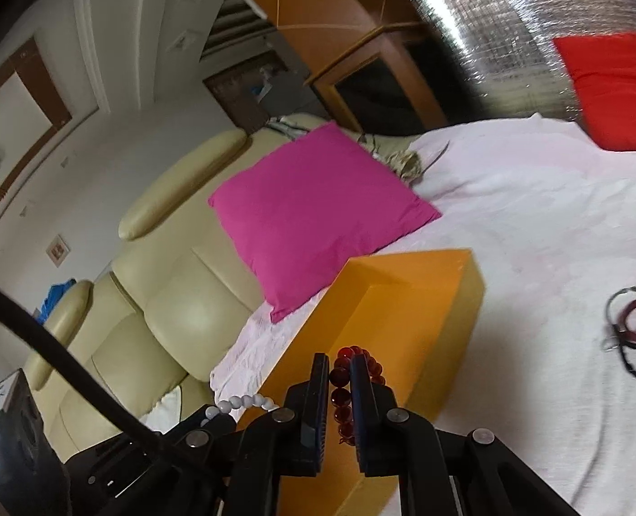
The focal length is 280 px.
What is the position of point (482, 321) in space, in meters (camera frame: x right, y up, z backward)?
(0.179, -0.065, -0.258)

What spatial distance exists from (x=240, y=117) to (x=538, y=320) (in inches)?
189.70

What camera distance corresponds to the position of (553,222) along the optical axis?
28.9cm

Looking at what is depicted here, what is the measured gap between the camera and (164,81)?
306.5cm

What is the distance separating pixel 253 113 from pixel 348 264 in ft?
15.261

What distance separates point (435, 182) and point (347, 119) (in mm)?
610

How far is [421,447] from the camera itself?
5.6 centimetres

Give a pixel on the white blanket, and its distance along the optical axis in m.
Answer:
(534,223), 0.315 m

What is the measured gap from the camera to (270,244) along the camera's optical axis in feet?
1.735

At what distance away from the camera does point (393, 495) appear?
16.9 cm

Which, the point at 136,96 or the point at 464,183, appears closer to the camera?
the point at 464,183

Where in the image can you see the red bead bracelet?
(343, 403)

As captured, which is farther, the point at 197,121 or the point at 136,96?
the point at 197,121

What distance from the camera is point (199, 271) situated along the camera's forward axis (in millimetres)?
634

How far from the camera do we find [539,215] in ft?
1.051

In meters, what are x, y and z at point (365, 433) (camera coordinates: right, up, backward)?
(0.013, -0.051, -0.068)

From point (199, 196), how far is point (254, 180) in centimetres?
27.2

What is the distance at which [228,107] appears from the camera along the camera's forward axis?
3.969 metres
